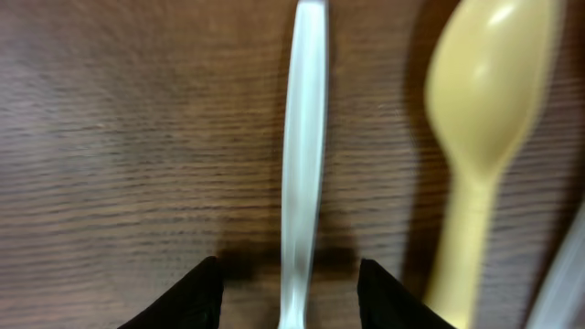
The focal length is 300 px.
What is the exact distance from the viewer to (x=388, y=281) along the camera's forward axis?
0.07 m

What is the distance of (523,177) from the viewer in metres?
0.10

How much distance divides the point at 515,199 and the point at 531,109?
3.3 cm

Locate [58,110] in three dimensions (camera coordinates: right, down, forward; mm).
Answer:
(-70, -16, 88)

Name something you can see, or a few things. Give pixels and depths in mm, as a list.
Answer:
- yellow spoon (480, 137): 87 mm
- white utensil handle (303, 155): 92 mm

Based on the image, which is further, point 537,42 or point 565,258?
point 565,258

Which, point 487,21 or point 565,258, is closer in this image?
point 487,21

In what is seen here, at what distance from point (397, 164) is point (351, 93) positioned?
28mm

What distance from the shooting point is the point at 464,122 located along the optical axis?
0.285 ft

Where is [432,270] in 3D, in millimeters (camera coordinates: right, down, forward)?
(51, 38, 104)

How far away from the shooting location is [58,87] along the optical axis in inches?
3.44

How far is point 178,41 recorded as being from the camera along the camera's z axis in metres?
0.09

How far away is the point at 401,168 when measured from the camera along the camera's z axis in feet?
0.32

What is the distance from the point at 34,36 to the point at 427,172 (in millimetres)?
126

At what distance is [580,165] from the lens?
0.331ft

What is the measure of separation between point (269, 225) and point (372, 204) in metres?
0.04

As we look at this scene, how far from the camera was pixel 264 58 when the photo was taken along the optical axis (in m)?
0.09

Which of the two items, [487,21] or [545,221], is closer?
[487,21]
